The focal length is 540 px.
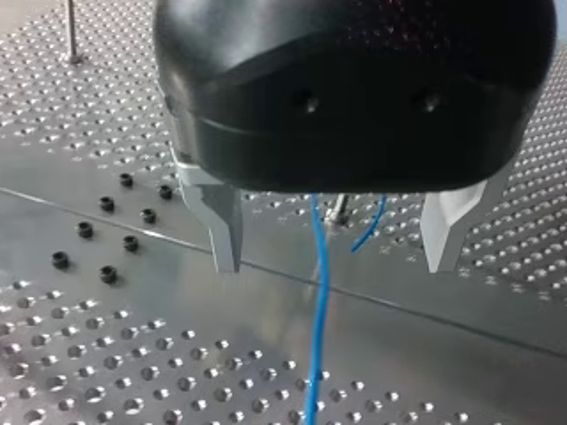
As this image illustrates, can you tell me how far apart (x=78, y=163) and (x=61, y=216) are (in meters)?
0.061

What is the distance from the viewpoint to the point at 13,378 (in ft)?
0.883

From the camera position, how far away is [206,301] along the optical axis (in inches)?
12.97

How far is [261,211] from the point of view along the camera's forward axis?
0.407 metres

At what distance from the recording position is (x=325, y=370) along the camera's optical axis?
308 mm

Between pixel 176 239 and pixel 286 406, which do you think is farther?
pixel 176 239

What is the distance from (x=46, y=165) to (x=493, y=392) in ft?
1.115

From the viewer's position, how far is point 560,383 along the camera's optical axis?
0.334 metres

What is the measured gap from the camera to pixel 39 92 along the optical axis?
0.470 m

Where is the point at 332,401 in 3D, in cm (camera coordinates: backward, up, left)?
(-29.3, -10.3, -2.7)

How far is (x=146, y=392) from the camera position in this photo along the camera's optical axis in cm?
27.7

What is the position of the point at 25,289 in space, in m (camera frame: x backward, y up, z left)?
(-0.311, -0.044, 0.147)

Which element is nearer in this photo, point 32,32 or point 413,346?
point 413,346

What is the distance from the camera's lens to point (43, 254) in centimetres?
33.4

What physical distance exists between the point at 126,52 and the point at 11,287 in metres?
0.324

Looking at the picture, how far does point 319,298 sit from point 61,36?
40.1cm

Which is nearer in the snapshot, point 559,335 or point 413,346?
point 413,346

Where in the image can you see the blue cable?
(319, 300)
